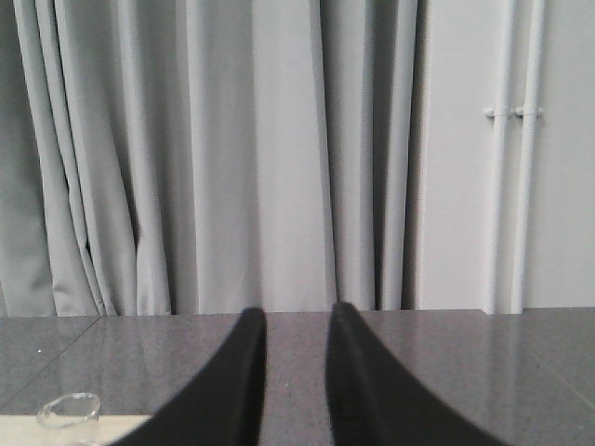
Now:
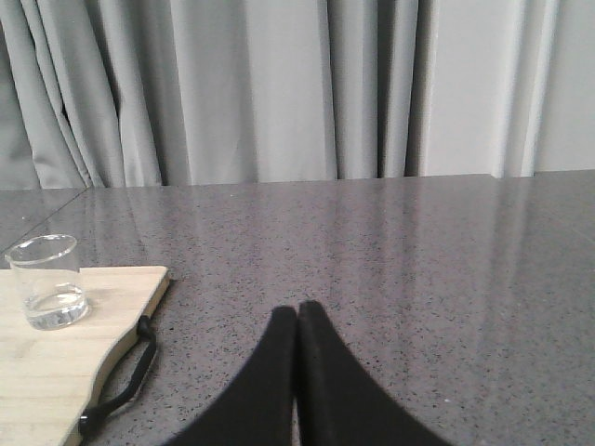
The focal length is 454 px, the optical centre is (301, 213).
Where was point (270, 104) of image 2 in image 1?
[276, 240]
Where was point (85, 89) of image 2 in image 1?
[110, 227]
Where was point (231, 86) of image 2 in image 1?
[241, 225]
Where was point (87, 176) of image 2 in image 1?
[102, 304]
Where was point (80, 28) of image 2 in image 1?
[111, 175]
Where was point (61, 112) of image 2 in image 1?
[85, 247]
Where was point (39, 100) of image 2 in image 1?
[66, 236]
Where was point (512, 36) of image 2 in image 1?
[492, 189]
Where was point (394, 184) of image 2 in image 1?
[391, 318]
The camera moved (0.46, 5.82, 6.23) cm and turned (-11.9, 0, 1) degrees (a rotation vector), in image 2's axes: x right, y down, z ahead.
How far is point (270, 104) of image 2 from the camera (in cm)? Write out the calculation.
In image 1: (276, 240)
Lens distortion: small
Without the rotation = (276, 240) rotated by (11.9, 0, -1) degrees = (275, 146)
Parallax in y = 146 − 104 = 42 px
Pixels from centre = 146 − 213 = -67 px
Depth = (focal length × move down − pixels from centre × move ahead) / parallax = (454 × 5.82 − (-67) × 6.23) / 42 = (2642.28 − (-417.41)) / 42 = 3059.69 / 42 = 72.8 cm
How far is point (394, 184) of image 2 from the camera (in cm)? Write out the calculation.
In image 1: (391, 318)
Lens distortion: small
Without the rotation = (391, 318) rotated by (11.9, 0, -1) degrees = (390, 220)
Parallax in y = 220 − 184 = 36 px
Pixels from centre = 220 − 213 = 7 px
Depth = (focal length × move down − pixels from centre × move ahead) / parallax = (454 × 5.82 − 7 × 6.23) / 36 = (2642.28 − 43.61) / 36 = 2598.67 / 36 = 72.2 cm
